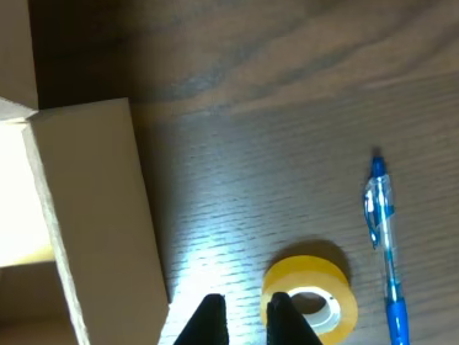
Operator: my fingertips and the blue pen at column 379, row 205, less than 200 mm apart? Answer yes or no.
Robot: Yes
